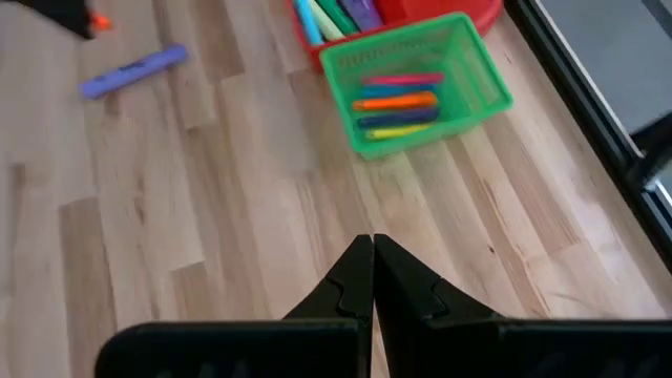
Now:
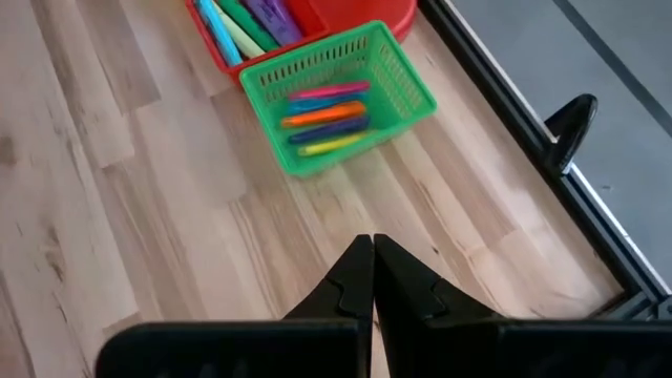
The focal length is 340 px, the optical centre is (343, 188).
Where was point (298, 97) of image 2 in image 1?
[372, 82]
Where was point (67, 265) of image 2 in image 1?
[149, 211]
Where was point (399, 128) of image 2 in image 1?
[468, 122]
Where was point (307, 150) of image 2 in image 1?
[374, 134]
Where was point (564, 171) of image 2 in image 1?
[646, 187]
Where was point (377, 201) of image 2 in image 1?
[437, 192]
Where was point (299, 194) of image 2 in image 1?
[362, 176]
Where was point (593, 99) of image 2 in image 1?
out of view
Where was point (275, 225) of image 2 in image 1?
[335, 202]
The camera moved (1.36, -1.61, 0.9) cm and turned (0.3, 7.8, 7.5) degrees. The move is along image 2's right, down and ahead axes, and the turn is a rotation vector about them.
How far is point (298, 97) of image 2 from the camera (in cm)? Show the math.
In image 1: (372, 82)
Lens distortion: small
Corrected for the turn = (372, 82) rotated by (-0.3, -7.8, -7.5) degrees = (312, 84)
Disparity in x = 312 - 298 = 14 px
Pixels from centre = 312 - 343 = -31 px
Depth = (focal length × move right - pixels from centre × move ahead) / disparity = (340 × 1.36 - (-31) × 0.9) / 14 = (462.4 - (-27.9)) / 14 = 490.3 / 14 = 35.0 cm
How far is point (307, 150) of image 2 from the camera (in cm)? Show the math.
In image 1: (374, 134)
Lens distortion: small
Corrected for the turn = (374, 134) rotated by (-0.3, -7.8, -7.5) degrees = (321, 135)
Disparity in y = 135 - 150 = -15 px
Pixels from centre = 135 - 188 = -53 px
Depth = (focal length × move down - pixels from centre × move ahead) / disparity = (340 × (-1.61) - (-53) × 0.9) / (-15) = (-547.4 - (-47.7)) / (-15) = -499.7 / (-15) = 33.3 cm
